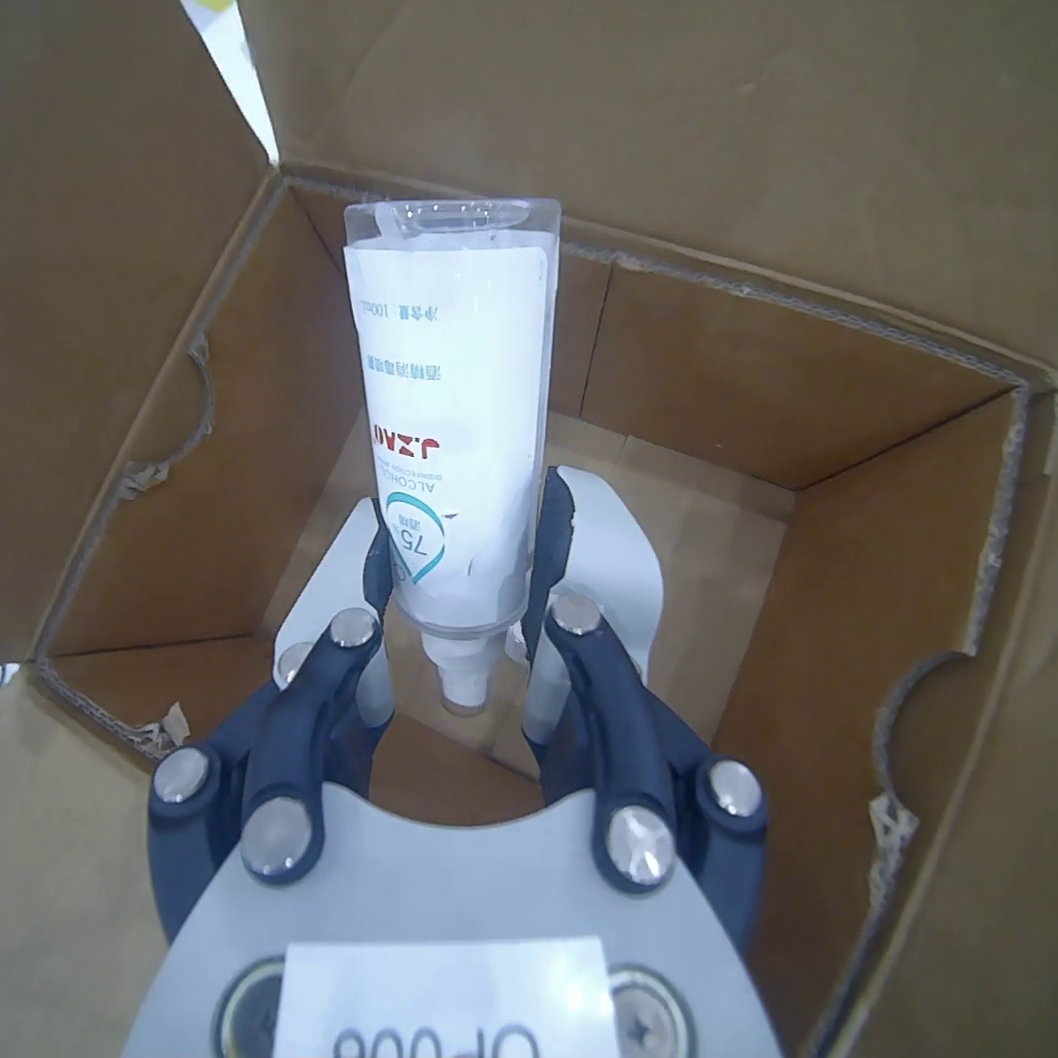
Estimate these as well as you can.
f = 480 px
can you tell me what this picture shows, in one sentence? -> a grey and dark blue robot gripper is holding an upside-down bottle with a white label over an open brown box.
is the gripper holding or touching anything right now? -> yes, it's holding a clear bottle of alcohol spray with a white label.
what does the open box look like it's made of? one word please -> cardboard
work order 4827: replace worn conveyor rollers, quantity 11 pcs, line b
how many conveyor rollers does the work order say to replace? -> it says to replace 11 pcs.
Find the true width of the white label at (449, 382). -> 3.6 cm
